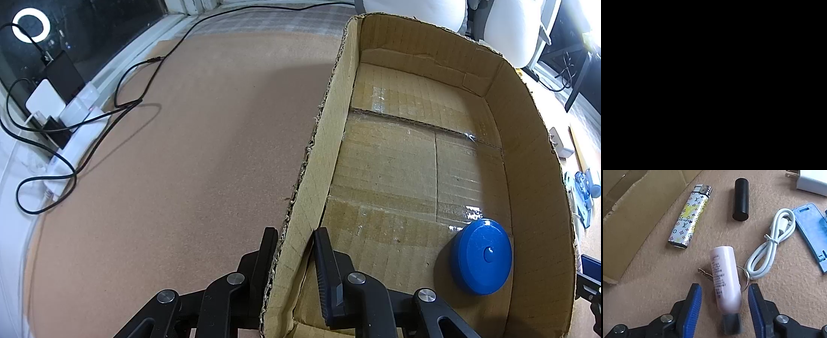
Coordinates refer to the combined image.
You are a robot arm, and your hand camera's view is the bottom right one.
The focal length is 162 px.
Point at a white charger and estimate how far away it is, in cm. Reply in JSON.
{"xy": [815, 182], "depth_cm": 15.8}
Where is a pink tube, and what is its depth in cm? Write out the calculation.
Pixel: (725, 282)
Opposite edges: (715, 292), (741, 288)
Span in the image = √((741 − 715)² + (292 − 288)²) = 26 px
Physical span ≈ 2.0 cm
Depth = focal length × physical span / span in the image = 162 × 2.0 / 26 = 12.5 cm
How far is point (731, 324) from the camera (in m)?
0.114
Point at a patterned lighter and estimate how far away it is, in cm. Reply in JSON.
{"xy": [691, 216], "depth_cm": 16.7}
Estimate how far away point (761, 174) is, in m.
0.197
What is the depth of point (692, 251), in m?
0.160
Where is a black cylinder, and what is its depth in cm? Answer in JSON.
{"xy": [741, 199], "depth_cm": 16.3}
